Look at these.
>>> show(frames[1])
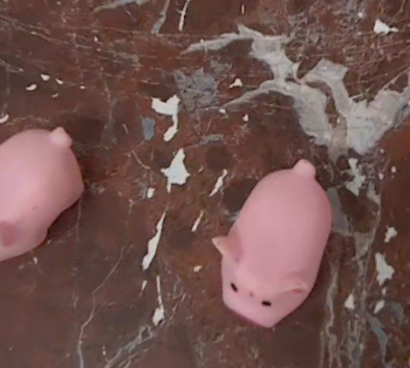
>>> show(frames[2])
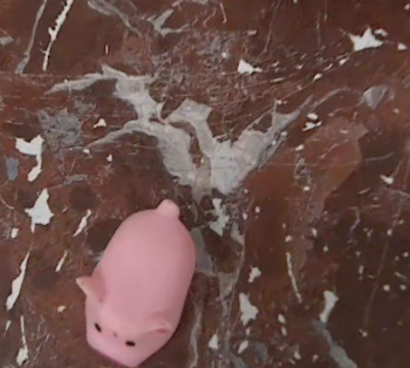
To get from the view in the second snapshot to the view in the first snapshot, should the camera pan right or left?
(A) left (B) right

(A) left

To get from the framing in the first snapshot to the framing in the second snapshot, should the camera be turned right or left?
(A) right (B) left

(A) right

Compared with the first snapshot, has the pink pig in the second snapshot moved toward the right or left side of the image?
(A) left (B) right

(A) left

